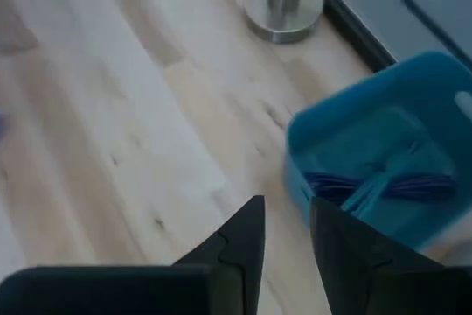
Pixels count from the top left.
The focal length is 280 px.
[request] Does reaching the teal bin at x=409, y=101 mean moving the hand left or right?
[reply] Right
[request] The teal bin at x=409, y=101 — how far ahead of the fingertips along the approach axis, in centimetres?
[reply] 21.9 cm
